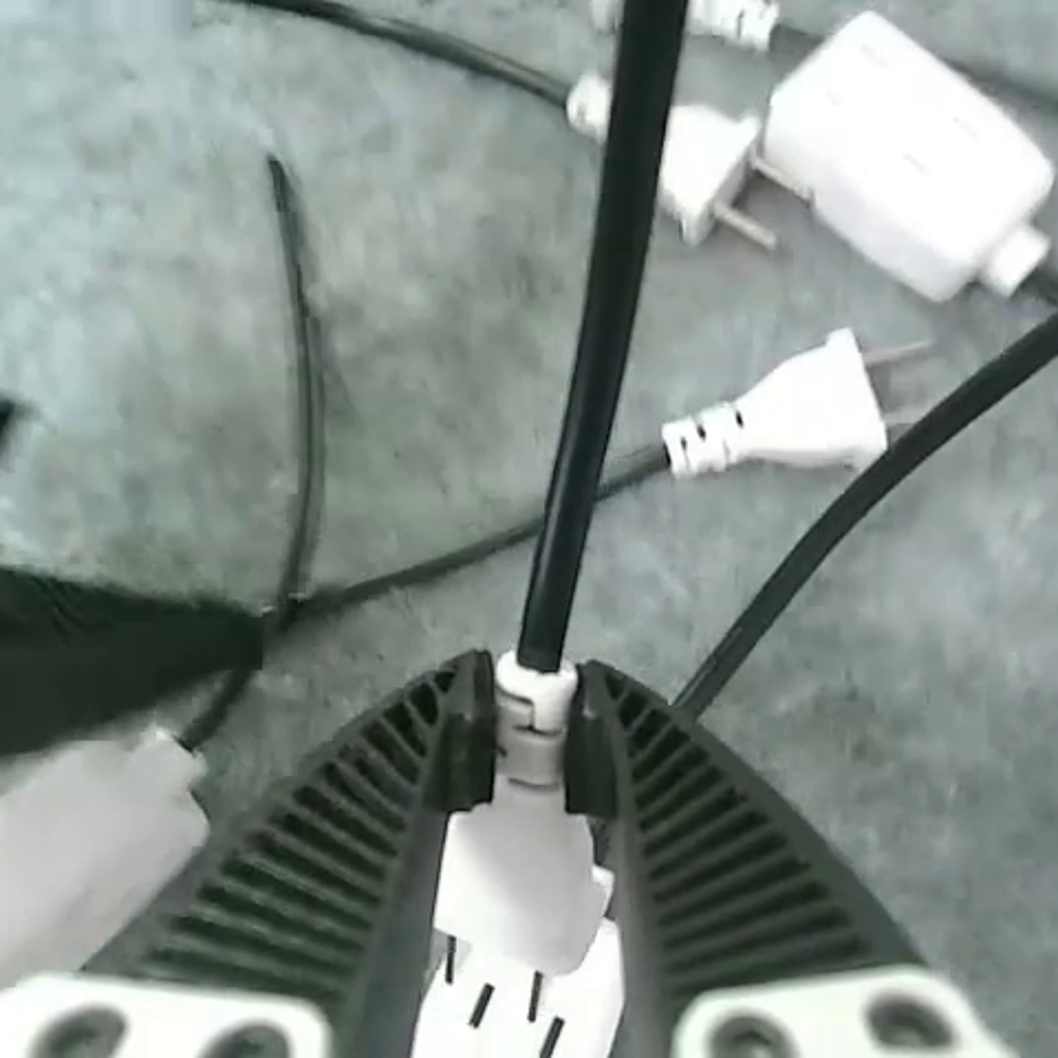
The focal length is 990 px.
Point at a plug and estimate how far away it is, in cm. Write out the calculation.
Location: (812, 413)
Edge pixels: (777, 368), (830, 463)
Size in pixels = √((830 − 777)² + (463 − 368)²) = 109 px
Real size ≈ 2.0 cm
Distance = focal length × real size / size in pixels = 990 × 2.0 / 109 = 18.2 cm
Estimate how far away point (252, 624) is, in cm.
17.3
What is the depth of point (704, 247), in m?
0.204
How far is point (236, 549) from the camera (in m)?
0.199
